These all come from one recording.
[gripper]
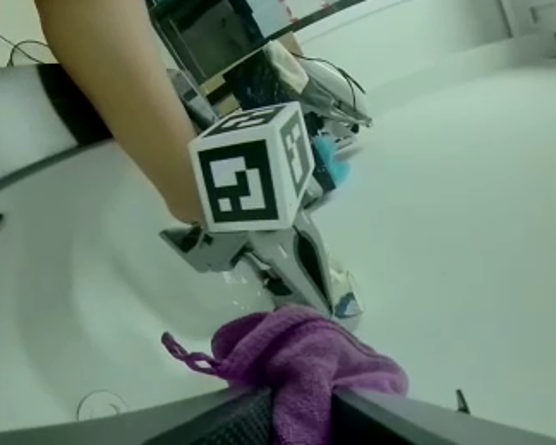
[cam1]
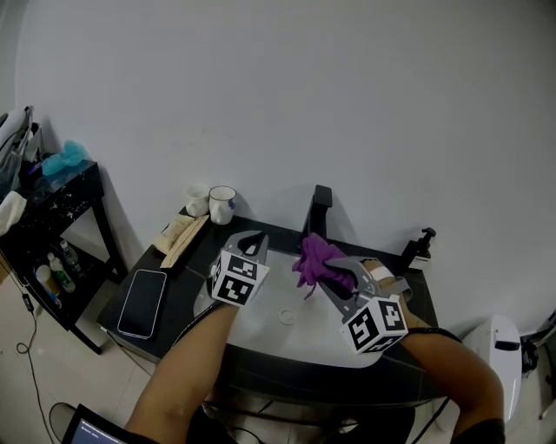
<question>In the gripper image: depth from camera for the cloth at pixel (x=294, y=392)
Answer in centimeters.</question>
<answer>9.0</answer>
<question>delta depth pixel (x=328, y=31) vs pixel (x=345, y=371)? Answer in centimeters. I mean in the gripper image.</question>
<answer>177.8</answer>
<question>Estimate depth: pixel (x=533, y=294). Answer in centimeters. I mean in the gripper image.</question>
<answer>25.6</answer>
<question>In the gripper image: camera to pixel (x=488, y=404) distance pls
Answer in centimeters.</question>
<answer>19.1</answer>
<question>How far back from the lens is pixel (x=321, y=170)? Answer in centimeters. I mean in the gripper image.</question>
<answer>90.3</answer>
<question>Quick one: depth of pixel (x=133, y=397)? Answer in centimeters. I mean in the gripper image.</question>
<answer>24.3</answer>
